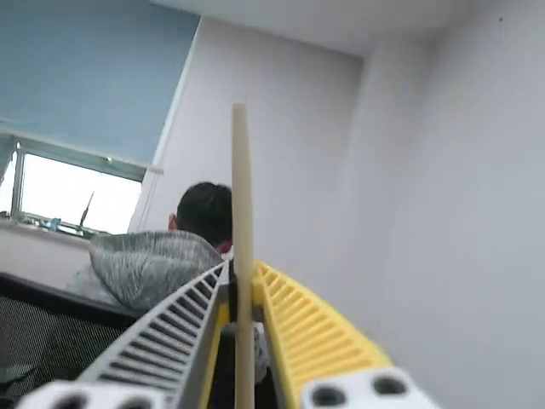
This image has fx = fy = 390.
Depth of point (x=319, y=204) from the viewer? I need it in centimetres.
192.5 centimetres

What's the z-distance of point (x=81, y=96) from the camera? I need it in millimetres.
2113 millimetres

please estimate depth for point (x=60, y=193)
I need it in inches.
82.3 inches

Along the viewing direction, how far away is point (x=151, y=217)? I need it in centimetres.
195.2 centimetres

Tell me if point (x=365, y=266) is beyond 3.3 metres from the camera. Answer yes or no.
no

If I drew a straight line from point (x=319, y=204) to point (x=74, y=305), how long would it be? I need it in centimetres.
147.9 centimetres

